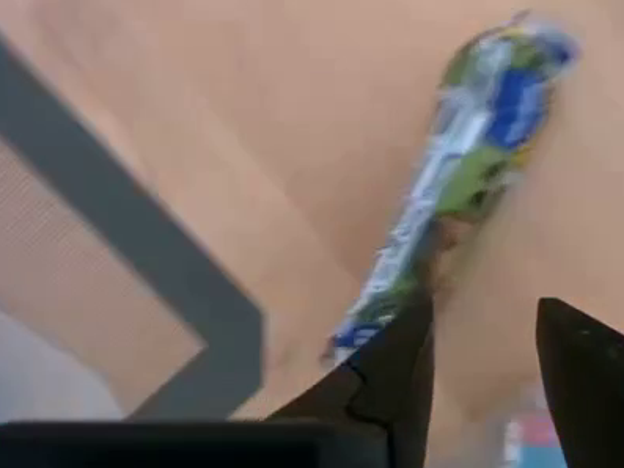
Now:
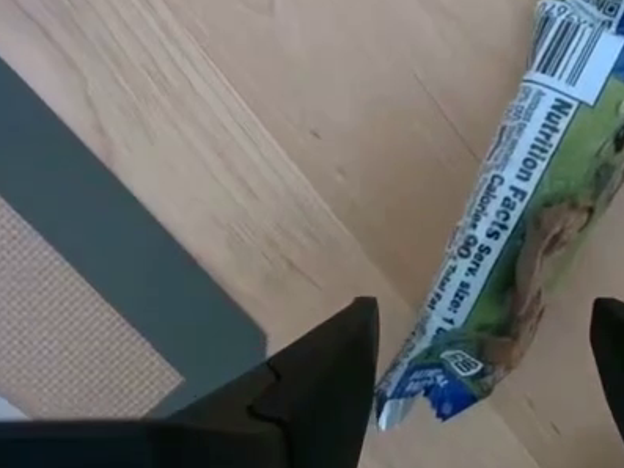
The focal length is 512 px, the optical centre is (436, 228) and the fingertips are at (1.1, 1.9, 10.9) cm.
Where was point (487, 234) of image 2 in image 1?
[401, 233]
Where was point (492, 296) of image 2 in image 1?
[406, 271]
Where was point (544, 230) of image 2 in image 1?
[440, 232]
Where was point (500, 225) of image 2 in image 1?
[410, 227]
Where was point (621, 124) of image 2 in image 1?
[489, 166]
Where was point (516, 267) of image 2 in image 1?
[422, 253]
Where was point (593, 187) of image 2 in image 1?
[473, 206]
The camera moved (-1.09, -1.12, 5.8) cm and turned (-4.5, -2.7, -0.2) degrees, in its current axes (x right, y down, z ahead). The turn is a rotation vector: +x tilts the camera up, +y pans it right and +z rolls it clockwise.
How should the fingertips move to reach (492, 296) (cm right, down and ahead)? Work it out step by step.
Match in image 1: (406, 271)
Lens distortion: small
With the camera's turn undone = (406, 271) rotated by (4.5, 2.7, 0.2) degrees = (430, 231)
Shift in y = 231 - 296 = -65 px
Pixels from centre = 231 - 228 = 3 px
Depth = (focal length · move down - pixels from centre · move ahead) / shift = (512 · (-1.12) - 3 · 5.8) / (-65) = (-573.44 - 17.4) / (-65) = -590.84 / (-65) = 9.1 cm
Right of the camera = (x - centre x) · depth / focal length = (492 - 436) · 9.1 / 512 = 1.0 cm
Down from the camera = (y - centre y) · depth / focal length = (296 - 228) · 9.1 / 512 = 1.2 cm
Offset = (right, down, depth) - fingertips = (1.0, 1.2, 9.1) - (1.1, 1.9, 10.9) = (-0.1, -0.7, -1.8) cm
Between the fingers? maybe
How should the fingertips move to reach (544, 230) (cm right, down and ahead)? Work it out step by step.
Match in image 1: (440, 232)
Lens distortion: small
With the camera's turn undone = (440, 232) rotated by (4.5, 2.7, 0.2) degrees = (464, 192)
Shift in x = 464 - 544 = -80 px
Pixels from centre = 464 - 436 = 28 px
Depth = (focal length · move right - pixels from centre · move ahead) / shift = (512 · (-1.09) - 28 · 5.8) / (-80) = (-558.08 - 162.4) / (-80) = -720.48 / (-80) = 9.0 cm
Right of the camera = (x - centre x) · depth / focal length = (544 - 436) · 9.0 / 512 = 1.9 cm
Down from the camera = (y - centre y) · depth / focal length = (230 - 228) · 9.0 / 512 = 0.0 cm
Offset = (right, down, depth) - fingertips = (1.9, 0.0, 9.0) - (1.1, 1.9, 10.9) = (0.8, -1.9, -1.9) cm
Between the fingers? no
